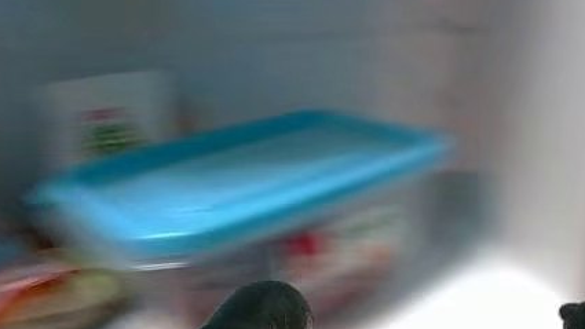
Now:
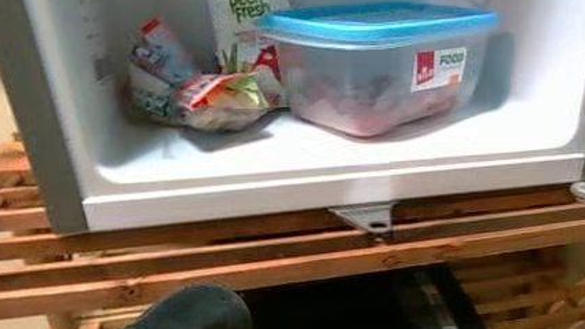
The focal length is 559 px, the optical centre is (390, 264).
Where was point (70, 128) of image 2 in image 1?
out of view
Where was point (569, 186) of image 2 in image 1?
out of view
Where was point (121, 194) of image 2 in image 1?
out of view
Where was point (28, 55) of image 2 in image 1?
out of view
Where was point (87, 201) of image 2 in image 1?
out of view
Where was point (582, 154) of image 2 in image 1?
out of view
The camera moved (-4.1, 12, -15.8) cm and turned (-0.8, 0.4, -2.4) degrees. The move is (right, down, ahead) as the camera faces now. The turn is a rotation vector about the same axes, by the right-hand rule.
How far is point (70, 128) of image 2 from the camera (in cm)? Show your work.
Same point in image 1: out of view, so can't triangulate
Estimated depth ≈ 35.1 cm
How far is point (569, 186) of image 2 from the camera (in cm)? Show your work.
Same point in image 1: out of view, so can't triangulate
Estimated depth ≈ 44.9 cm
